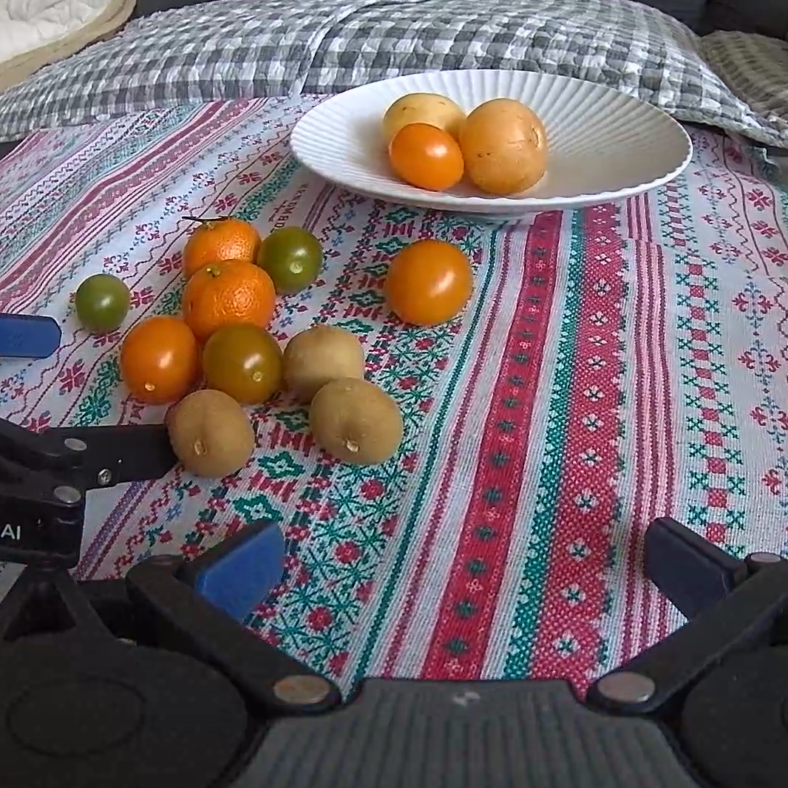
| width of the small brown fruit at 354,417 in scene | 2.8cm |
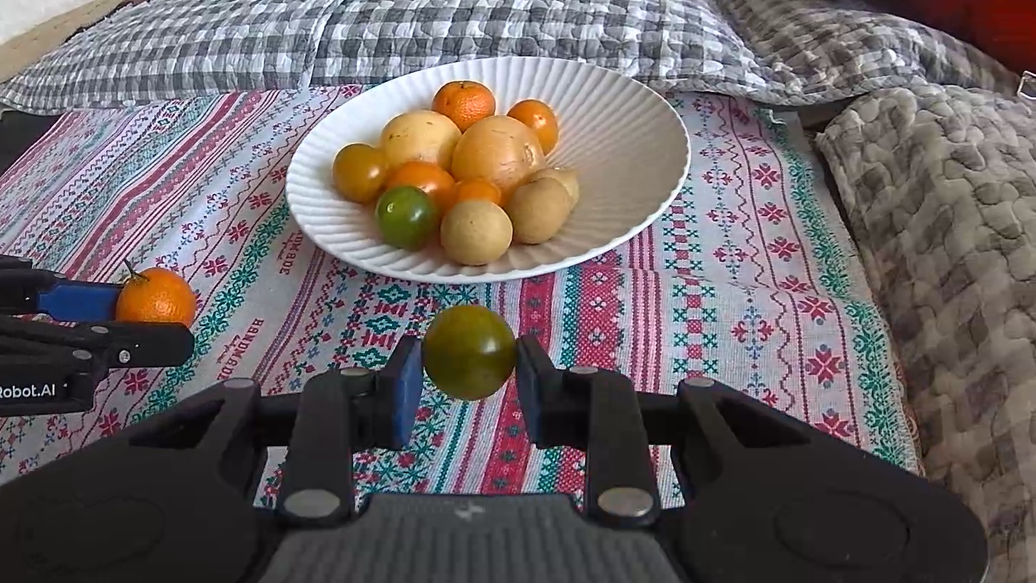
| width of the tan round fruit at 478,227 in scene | 2.7cm |
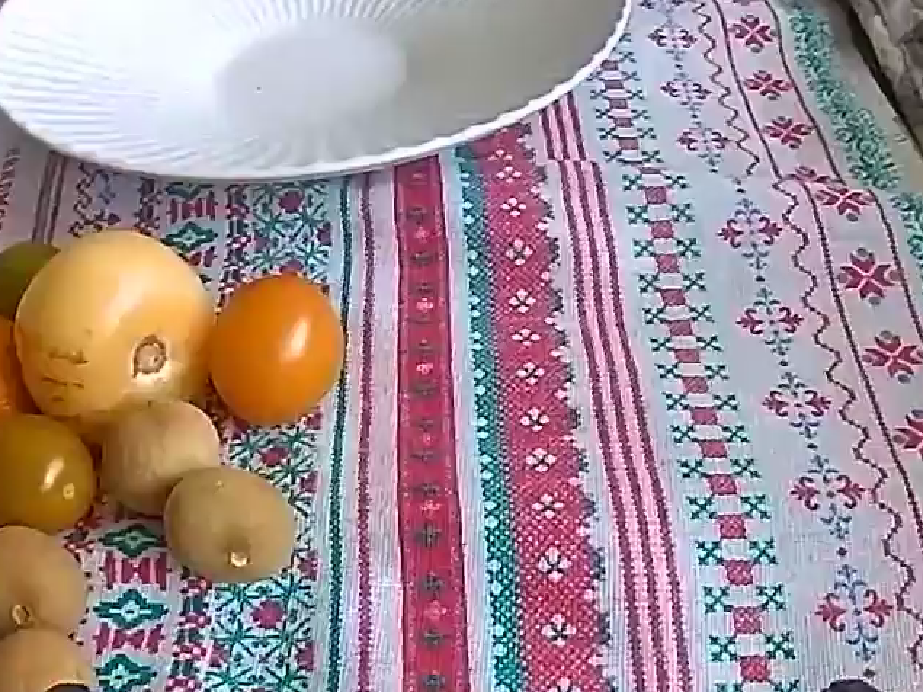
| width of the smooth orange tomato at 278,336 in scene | 3.4cm |
